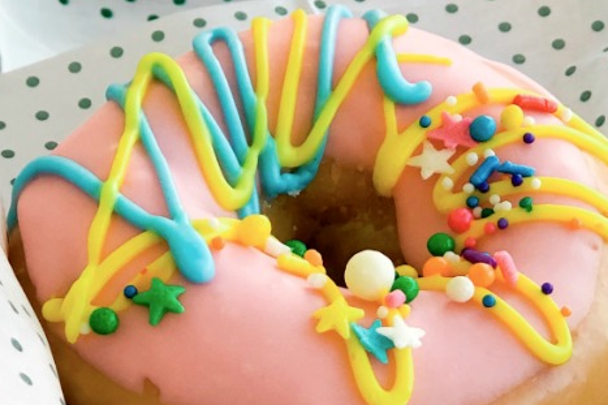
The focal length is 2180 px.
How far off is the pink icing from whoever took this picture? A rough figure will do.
The pink icing sits about 312 millimeters away.

